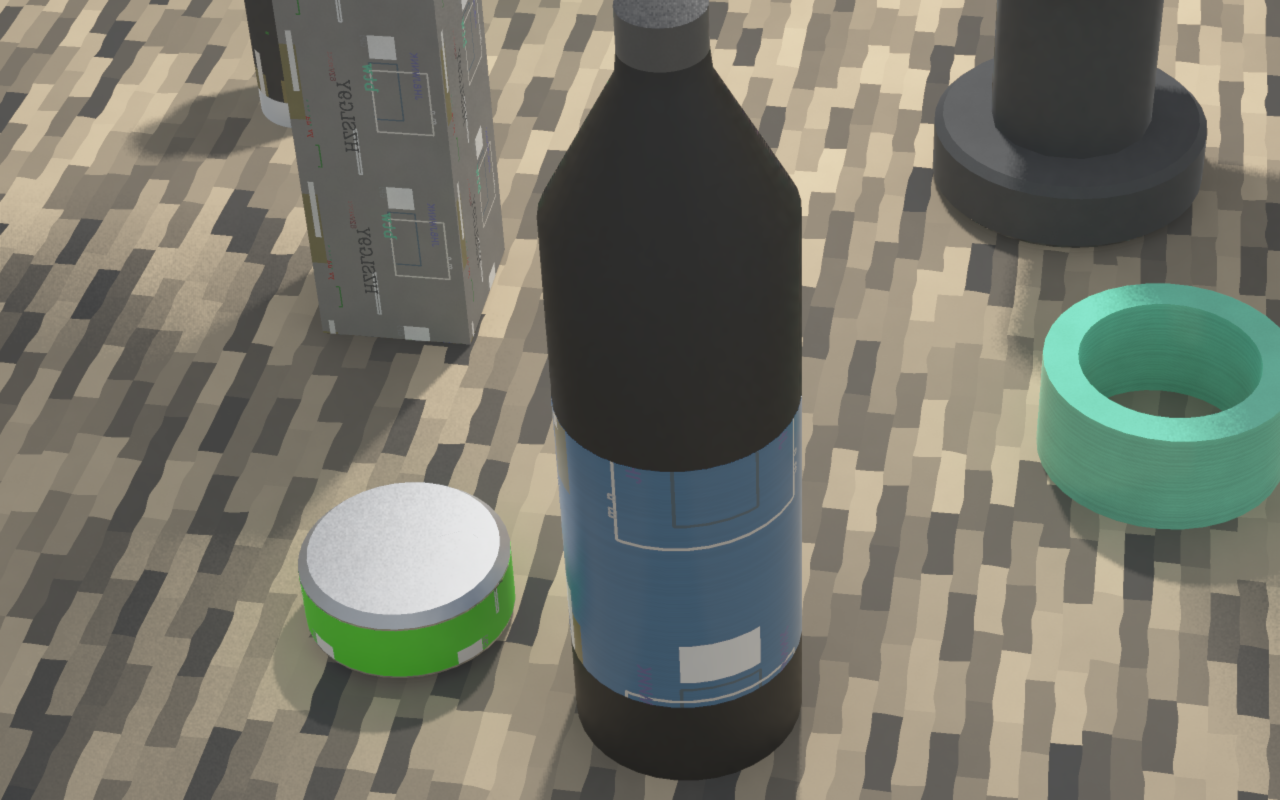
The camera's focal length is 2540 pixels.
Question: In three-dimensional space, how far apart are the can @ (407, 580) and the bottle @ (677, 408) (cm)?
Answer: about 20.0 cm

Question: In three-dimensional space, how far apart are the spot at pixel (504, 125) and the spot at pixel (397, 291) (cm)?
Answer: about 18.2 cm

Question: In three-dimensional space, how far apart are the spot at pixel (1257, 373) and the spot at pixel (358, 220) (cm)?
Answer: about 39.6 cm

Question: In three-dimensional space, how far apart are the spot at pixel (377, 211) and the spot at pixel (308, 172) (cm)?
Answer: about 3.5 cm

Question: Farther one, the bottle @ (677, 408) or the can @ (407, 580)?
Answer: the can

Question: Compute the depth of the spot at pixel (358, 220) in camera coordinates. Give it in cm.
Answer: about 112.8 cm

